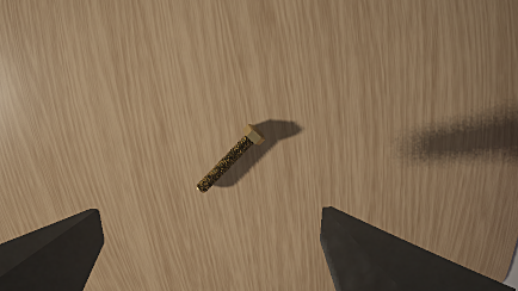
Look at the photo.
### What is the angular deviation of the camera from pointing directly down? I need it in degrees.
18 deg

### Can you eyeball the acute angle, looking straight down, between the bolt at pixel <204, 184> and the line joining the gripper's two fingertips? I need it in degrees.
47 deg

